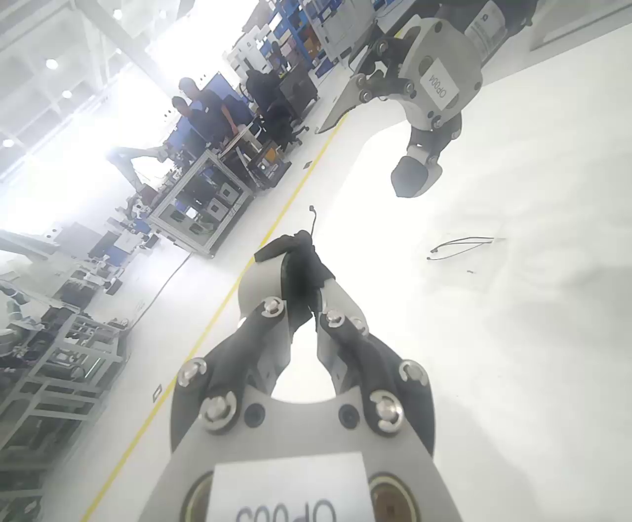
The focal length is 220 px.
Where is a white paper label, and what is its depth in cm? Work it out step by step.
Position in the image: (321, 488)
Opposite edges: (212, 487), (368, 487)
Apparent size = 368 - 212 = 156 px
Real size ~ 3.4 cm
Distance = focal length * real size / apparent size = 220 * 3.4 / 156 = 4.8 cm
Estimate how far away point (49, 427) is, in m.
2.56
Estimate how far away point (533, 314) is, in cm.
26.2
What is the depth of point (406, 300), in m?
0.37
